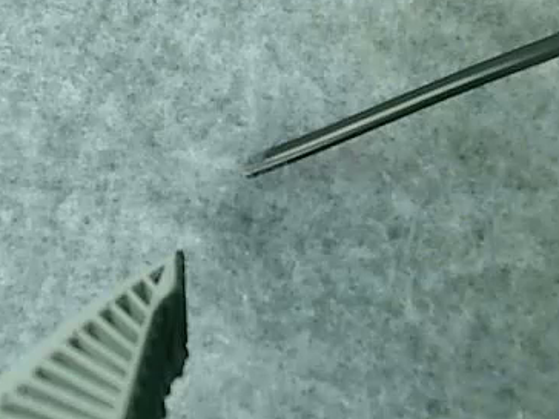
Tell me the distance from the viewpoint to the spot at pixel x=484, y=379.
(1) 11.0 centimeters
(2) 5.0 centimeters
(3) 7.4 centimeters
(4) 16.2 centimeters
(4) 16.2 centimeters
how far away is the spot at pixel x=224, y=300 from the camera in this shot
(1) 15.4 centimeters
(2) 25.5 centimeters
(1) 15.4 centimeters
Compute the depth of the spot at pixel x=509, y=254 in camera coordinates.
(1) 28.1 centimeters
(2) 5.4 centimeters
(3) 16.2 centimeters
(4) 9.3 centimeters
(3) 16.2 centimeters
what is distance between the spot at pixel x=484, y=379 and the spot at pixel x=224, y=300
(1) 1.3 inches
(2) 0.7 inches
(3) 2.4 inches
(3) 2.4 inches
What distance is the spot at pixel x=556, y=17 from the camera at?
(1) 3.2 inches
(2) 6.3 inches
(2) 6.3 inches
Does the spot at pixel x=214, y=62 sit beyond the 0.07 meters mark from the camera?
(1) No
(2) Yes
(2) Yes
